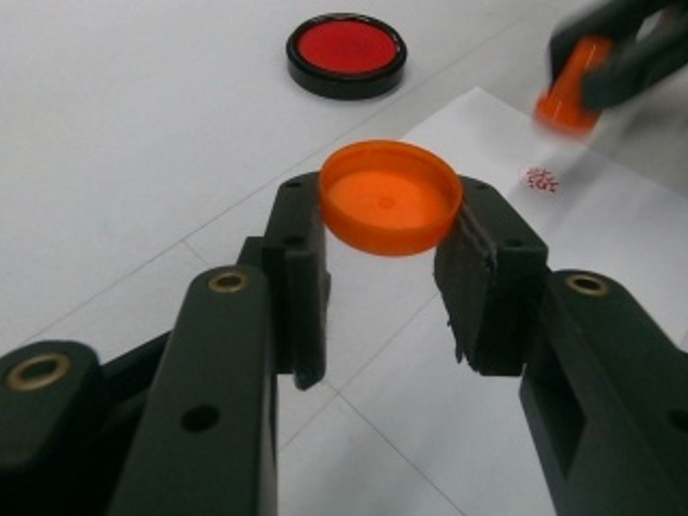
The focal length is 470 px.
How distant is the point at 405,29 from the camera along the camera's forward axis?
0.298 m

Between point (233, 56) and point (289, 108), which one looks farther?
point (233, 56)

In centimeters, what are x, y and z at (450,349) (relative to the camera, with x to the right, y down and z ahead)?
(3.9, 3.3, 16.9)

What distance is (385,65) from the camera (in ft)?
0.823

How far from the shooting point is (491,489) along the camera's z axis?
0.142m

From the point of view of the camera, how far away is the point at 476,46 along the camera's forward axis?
0.953ft

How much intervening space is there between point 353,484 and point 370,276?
77mm

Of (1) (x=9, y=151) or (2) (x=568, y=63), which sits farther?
(1) (x=9, y=151)

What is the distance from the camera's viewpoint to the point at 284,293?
0.084 metres

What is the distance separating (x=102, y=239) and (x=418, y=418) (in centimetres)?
14.3

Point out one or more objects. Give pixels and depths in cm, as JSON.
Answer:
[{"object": "orange cap", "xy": [390, 196], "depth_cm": 10.9}]

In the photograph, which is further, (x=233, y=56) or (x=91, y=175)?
(x=233, y=56)

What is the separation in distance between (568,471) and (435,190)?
6.4cm

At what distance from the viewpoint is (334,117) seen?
0.244 m

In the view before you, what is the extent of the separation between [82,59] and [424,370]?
0.255m

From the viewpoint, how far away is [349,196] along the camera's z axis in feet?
0.357

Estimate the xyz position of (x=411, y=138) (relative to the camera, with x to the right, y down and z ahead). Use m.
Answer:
(0.035, -0.061, 0.236)

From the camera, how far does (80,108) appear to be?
239mm
